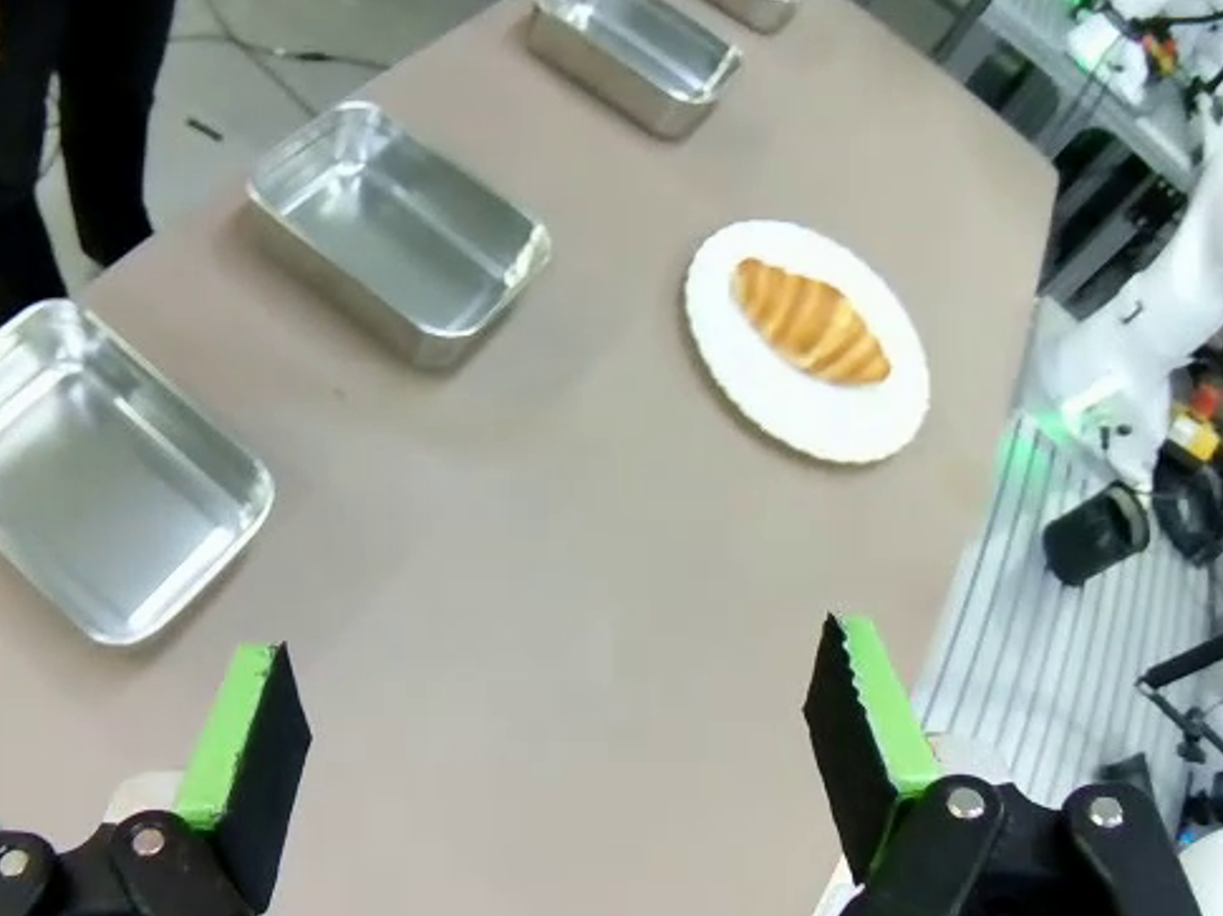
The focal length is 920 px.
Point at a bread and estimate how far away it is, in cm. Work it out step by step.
Pixel: (813, 321)
Edge pixels: (743, 257), (868, 382)
Apparent size = sqrt((868 - 743)**2 + (382 - 257)**2) = 177 px
Real size ~ 14.0 cm
Distance = focal length * real size / apparent size = 920 * 14.0 / 177 = 72.8 cm
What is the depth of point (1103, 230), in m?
1.916
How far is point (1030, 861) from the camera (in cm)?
8.5
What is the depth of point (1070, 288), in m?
2.052
